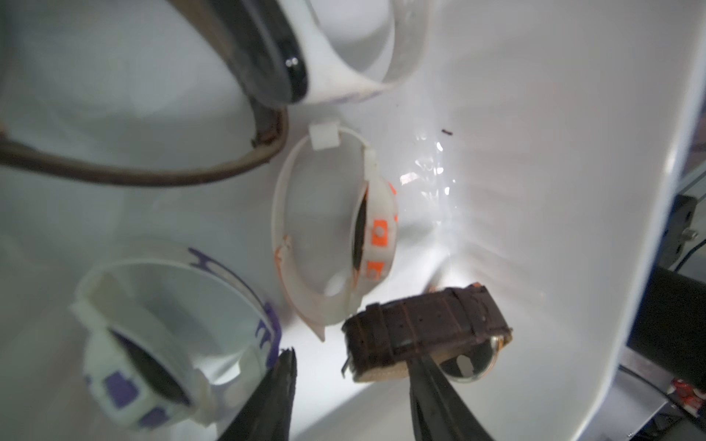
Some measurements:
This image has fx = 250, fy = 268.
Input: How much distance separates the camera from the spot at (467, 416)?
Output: 2.5 inches
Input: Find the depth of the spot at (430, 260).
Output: 5.0 inches
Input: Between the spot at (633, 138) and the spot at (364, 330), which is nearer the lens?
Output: the spot at (633, 138)
